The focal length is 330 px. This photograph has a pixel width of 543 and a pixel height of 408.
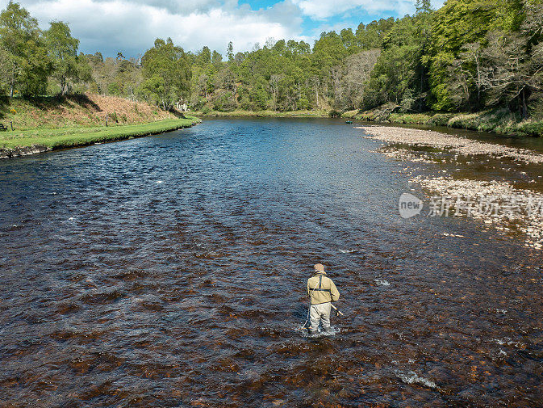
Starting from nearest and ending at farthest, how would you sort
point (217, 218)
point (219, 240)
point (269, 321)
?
point (269, 321) → point (219, 240) → point (217, 218)

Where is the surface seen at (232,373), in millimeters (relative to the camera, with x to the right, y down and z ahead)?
(-1082, 4664, 9121)

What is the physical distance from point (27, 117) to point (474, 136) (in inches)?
3143

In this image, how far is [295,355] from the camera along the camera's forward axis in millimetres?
9902

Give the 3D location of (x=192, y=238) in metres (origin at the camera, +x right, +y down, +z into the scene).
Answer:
(-4.33, 1.89, 17.96)

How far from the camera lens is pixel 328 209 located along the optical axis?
2288 cm

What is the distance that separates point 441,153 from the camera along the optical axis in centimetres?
4418

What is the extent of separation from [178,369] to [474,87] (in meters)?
85.8

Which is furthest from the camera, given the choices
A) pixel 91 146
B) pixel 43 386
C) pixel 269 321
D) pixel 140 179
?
pixel 91 146

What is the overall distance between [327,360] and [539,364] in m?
5.82

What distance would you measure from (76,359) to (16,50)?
73.4 m

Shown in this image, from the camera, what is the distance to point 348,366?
9.50 metres

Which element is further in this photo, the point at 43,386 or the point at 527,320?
the point at 527,320

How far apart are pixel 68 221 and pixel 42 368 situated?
1294 centimetres

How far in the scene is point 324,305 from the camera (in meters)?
10.4

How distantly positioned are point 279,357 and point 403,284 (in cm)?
657

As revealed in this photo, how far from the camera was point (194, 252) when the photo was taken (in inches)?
647

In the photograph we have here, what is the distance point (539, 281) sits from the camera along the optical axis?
13.9 meters

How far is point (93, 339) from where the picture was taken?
1014 cm

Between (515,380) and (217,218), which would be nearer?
(515,380)

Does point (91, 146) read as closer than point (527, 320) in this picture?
No

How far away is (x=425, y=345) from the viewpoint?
408 inches

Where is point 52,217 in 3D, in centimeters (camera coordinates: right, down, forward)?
(-1386, 87, 2044)
